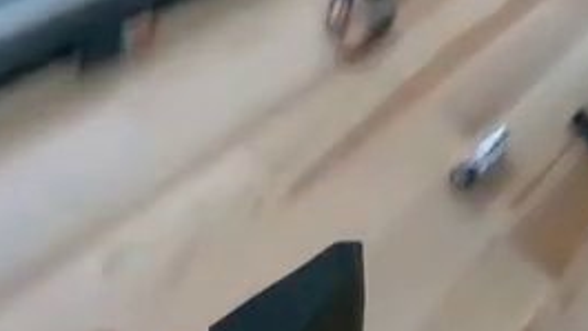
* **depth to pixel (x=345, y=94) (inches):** 17.1
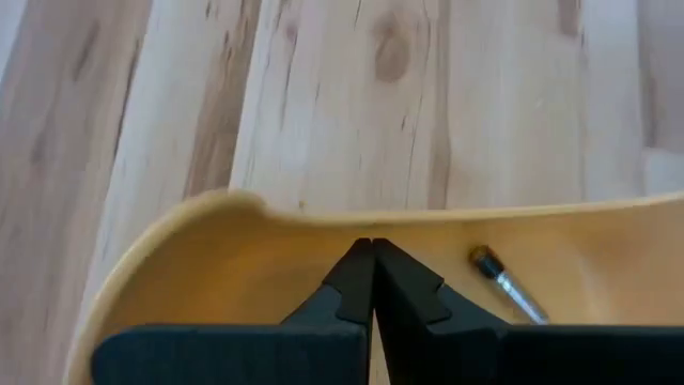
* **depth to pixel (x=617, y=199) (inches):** 7.5
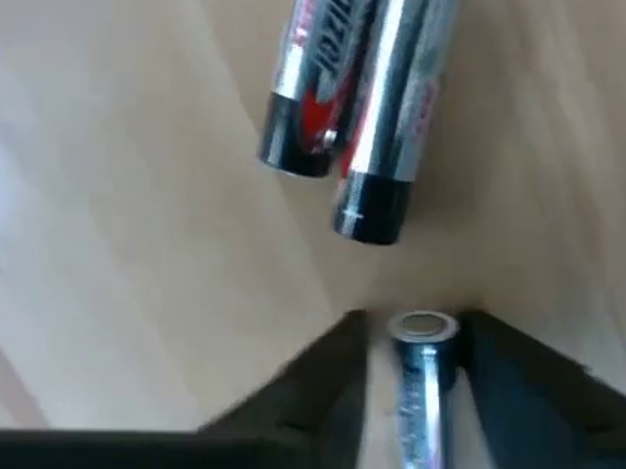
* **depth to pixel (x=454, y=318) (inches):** 3.6
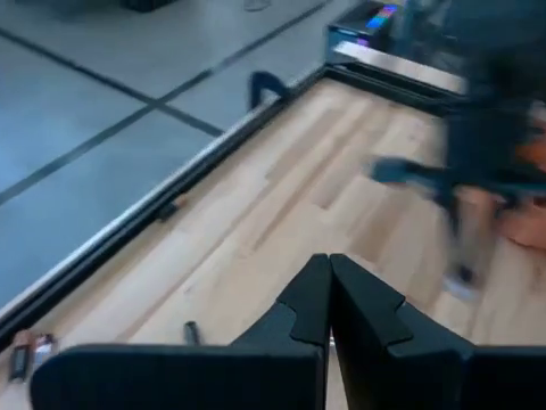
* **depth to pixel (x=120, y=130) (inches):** 84.9
